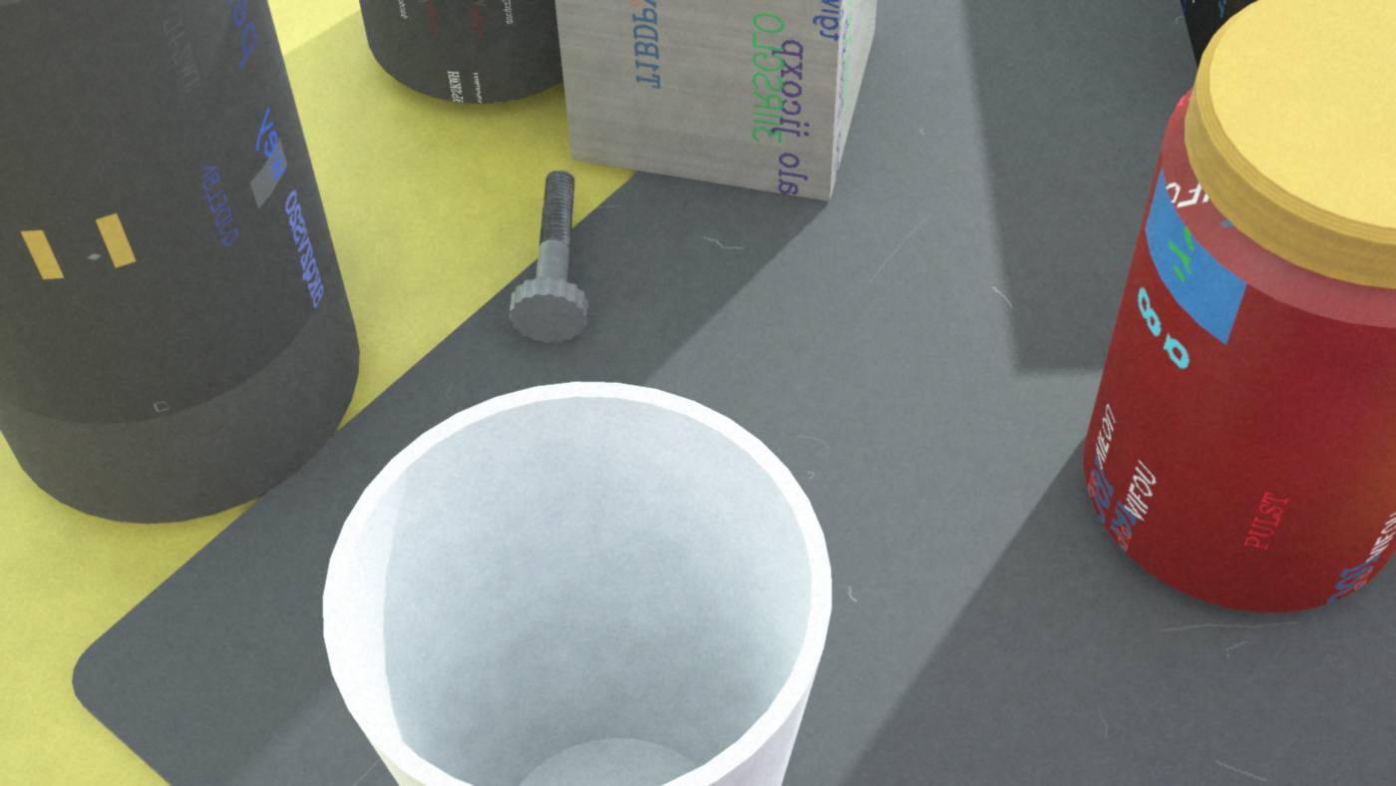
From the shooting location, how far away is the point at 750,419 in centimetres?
44.2

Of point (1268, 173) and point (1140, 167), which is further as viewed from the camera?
point (1140, 167)

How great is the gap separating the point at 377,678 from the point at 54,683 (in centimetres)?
13.9

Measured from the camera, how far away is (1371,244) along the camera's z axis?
0.310m

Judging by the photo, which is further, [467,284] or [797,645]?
[467,284]

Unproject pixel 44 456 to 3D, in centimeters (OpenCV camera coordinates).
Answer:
(-14.8, 1.4, 41.3)

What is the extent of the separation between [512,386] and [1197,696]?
0.177 meters

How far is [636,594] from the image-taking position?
1.148ft

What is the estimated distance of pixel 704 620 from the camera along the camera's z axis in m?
0.346

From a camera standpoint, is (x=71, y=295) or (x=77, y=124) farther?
(x=71, y=295)

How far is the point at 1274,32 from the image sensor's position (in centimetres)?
33.8

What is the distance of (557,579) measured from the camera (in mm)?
345

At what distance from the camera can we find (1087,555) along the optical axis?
417mm

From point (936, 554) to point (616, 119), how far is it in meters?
0.146

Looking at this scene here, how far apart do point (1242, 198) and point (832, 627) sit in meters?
0.139

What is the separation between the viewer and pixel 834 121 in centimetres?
46.0

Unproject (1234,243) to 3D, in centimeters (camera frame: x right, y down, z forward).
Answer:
(9.7, -2.7, 32.9)
